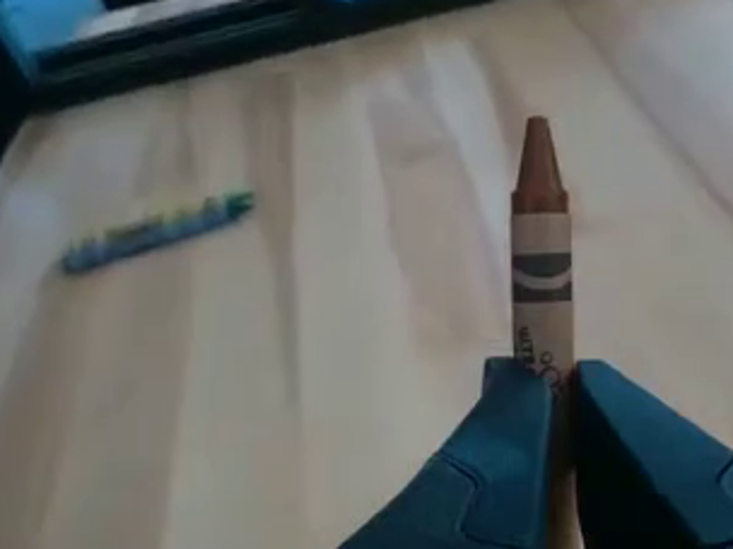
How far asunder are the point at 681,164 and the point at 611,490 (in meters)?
0.30

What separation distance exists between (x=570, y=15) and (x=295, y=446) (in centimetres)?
36.0

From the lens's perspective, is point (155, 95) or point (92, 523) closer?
point (92, 523)

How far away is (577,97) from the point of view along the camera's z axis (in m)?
0.42

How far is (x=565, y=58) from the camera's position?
1.516 feet

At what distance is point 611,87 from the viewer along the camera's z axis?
1.385 ft

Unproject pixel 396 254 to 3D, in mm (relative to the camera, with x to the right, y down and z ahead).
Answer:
(14, -9, 354)

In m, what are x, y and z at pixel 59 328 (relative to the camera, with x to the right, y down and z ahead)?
(-0.135, 0.024, 0.380)

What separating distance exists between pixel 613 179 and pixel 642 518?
0.999 feet

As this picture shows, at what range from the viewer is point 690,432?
78mm

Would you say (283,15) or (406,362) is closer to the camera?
(406,362)

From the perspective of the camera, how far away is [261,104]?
51.6 cm

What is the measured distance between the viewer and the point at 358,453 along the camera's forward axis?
27.3 cm

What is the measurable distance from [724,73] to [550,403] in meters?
0.38

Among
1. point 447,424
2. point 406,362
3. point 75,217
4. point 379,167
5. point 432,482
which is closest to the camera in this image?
point 432,482

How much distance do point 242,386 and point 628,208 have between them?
0.18 metres

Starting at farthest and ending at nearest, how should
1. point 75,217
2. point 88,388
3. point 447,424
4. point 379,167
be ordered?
point 75,217
point 379,167
point 88,388
point 447,424

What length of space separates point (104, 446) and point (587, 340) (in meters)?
0.18

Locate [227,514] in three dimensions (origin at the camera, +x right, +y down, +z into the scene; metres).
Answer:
(-0.044, 0.079, 0.270)

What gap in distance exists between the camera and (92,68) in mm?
582

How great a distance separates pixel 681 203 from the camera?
327 millimetres

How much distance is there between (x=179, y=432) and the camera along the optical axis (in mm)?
306

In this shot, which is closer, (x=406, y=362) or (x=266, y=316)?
(x=406, y=362)
